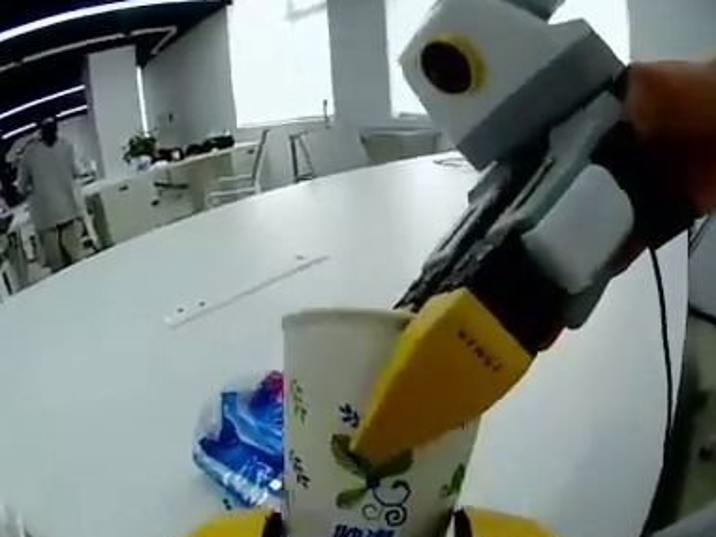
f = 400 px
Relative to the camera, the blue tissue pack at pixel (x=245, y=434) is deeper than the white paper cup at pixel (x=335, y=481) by 180 mm.
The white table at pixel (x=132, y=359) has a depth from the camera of 441 mm.
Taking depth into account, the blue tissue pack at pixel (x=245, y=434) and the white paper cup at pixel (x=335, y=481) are 208 mm apart.
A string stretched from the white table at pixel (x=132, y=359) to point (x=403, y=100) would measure 2932 mm.
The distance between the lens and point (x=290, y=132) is 3720 mm.
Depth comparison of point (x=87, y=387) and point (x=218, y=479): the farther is point (x=87, y=387).
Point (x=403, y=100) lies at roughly 2916 mm from the camera.
